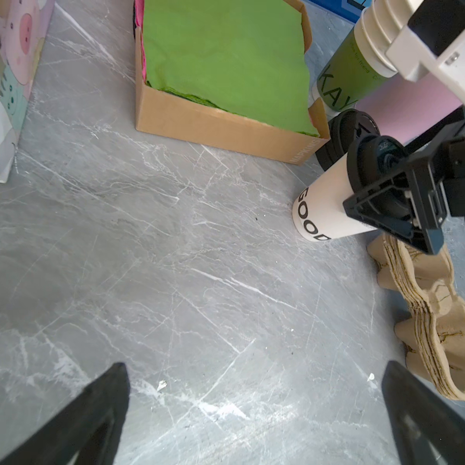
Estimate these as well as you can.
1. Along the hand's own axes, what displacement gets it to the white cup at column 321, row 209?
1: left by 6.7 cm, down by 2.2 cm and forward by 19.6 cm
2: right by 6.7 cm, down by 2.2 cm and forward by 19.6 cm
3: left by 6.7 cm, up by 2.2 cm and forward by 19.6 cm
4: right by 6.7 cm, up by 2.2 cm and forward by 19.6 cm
2
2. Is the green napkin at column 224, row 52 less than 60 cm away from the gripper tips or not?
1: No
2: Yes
2
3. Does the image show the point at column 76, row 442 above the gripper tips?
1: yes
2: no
2
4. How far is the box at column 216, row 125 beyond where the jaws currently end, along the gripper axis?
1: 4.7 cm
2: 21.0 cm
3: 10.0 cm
2
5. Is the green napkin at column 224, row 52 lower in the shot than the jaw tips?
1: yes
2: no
2
